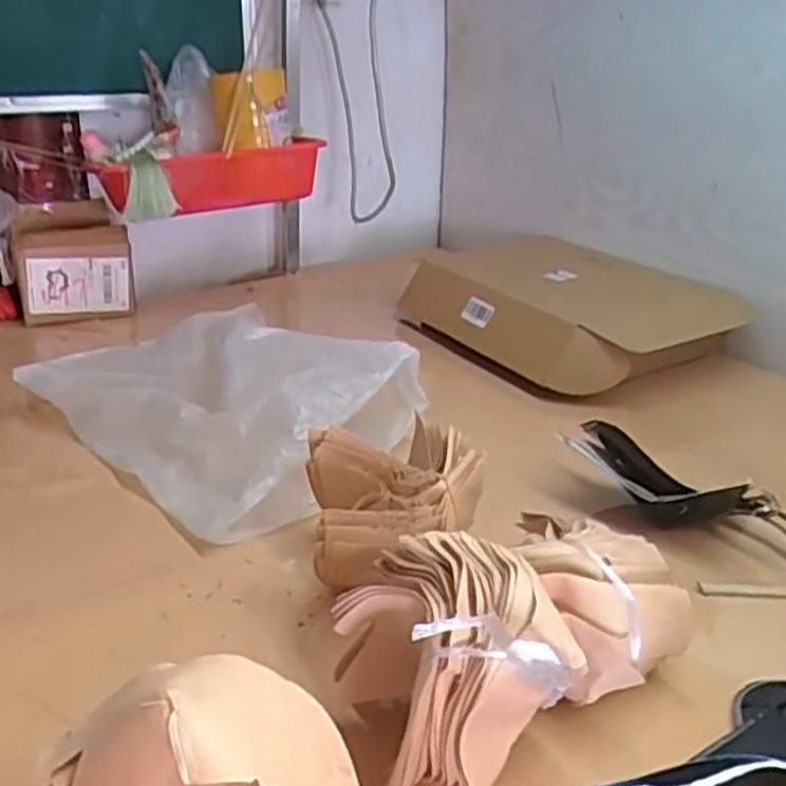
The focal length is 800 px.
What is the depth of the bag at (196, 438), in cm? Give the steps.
Endpoints: (92, 452), (419, 354)
True span ≈ 34.1 cm
Span in pixels = √((419 - 92)² + (452 - 354)²) = 341 px
Depth = focal length · true span / span in pixels = 800 · 34.1 / 341 = 80.0 cm
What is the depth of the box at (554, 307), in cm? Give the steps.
Endpoints: (420, 263), (713, 350)
True span ≈ 40.5 cm
Span in pixels = √((713 - 420)² + (350 - 263)²) = 306 px
Depth = focal length · true span / span in pixels = 800 · 40.5 / 306 = 105.9 cm
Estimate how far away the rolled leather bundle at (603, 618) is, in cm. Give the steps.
Endpoints: (525, 512), (594, 702)
True span ≈ 13.0 cm
Span in pixels = √((594 - 525)² + (702 - 512)²) = 202 px
Depth = focal length · true span / span in pixels = 800 · 13.0 / 202 = 51.5 cm
